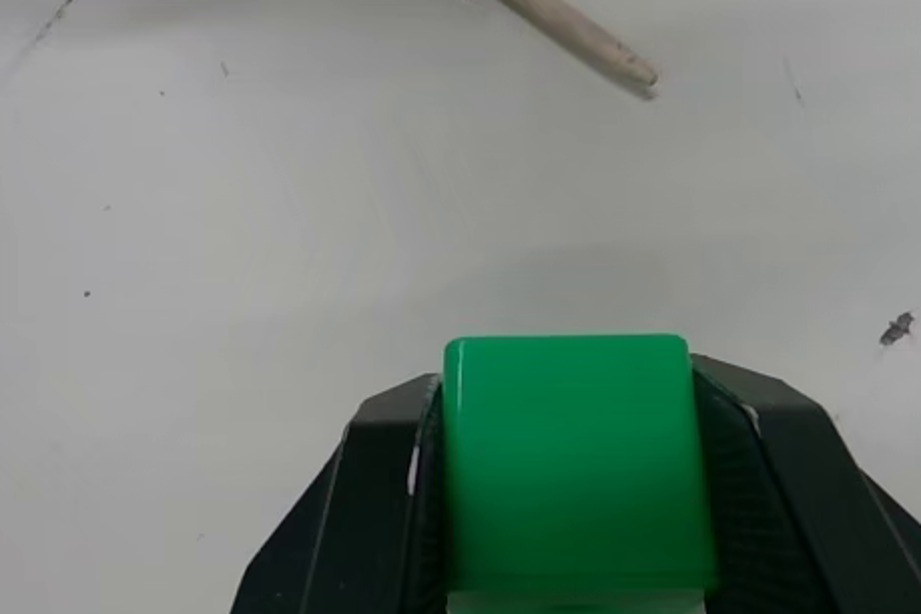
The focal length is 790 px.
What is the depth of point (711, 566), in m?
0.08
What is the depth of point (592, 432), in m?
0.08
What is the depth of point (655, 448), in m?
0.08
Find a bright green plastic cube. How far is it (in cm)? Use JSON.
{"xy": [570, 458], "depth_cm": 8.0}
